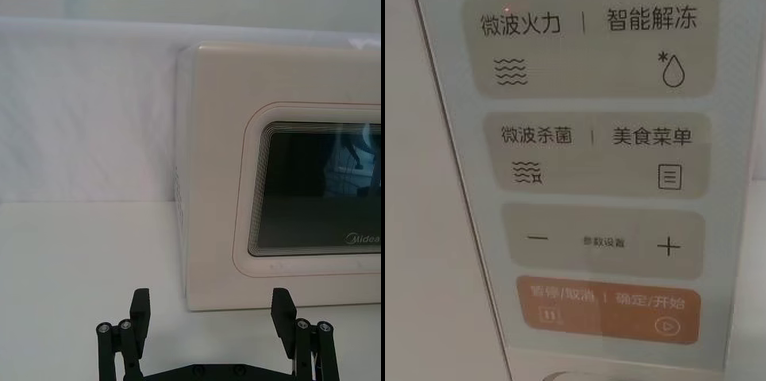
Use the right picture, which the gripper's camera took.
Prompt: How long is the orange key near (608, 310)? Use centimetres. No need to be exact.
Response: 6 cm

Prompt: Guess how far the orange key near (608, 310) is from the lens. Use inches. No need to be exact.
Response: 6 in

